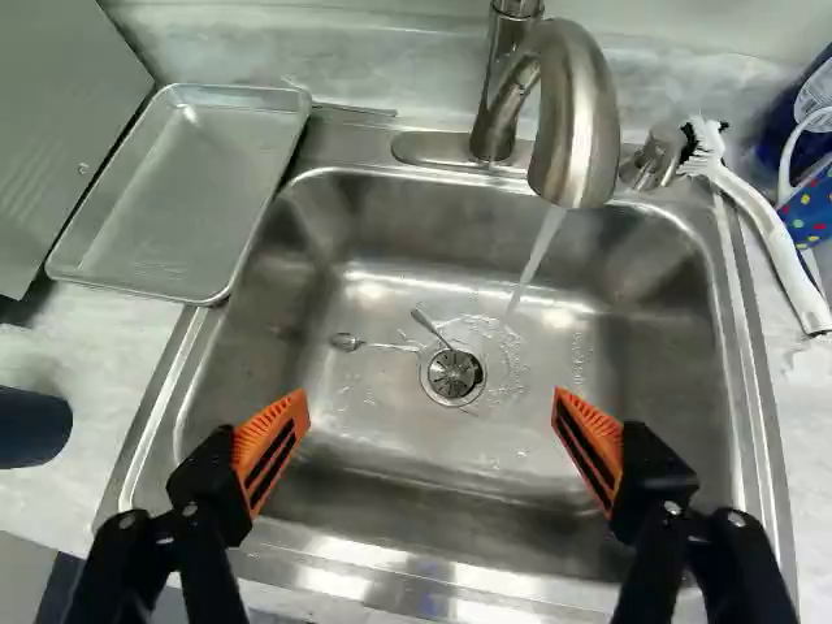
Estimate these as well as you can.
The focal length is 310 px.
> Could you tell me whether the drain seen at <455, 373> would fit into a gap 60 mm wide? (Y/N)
N.
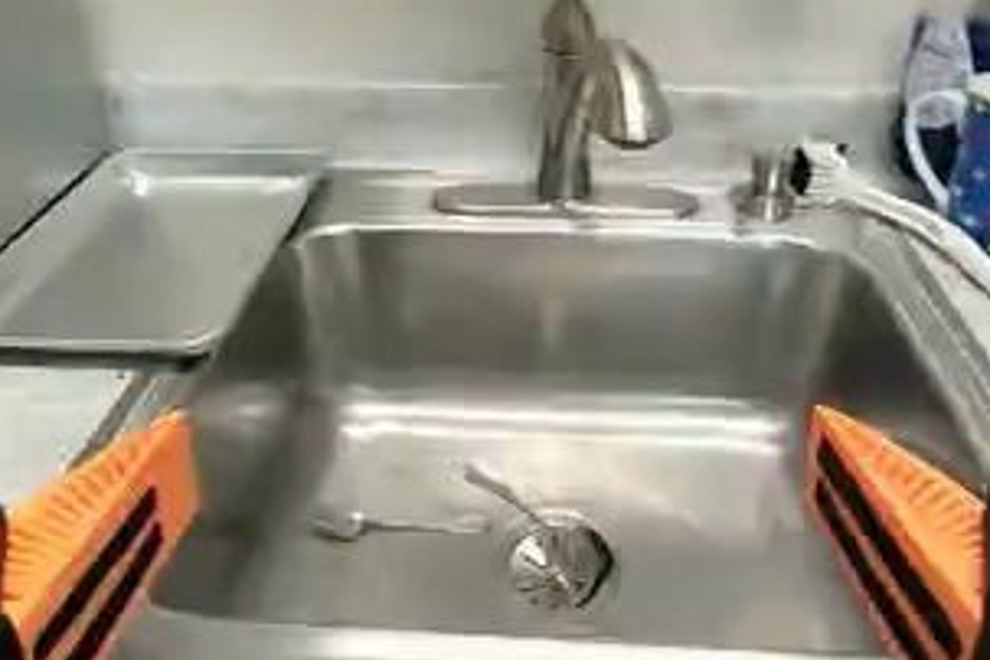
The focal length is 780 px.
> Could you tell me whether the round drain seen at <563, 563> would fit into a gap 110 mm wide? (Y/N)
Y.
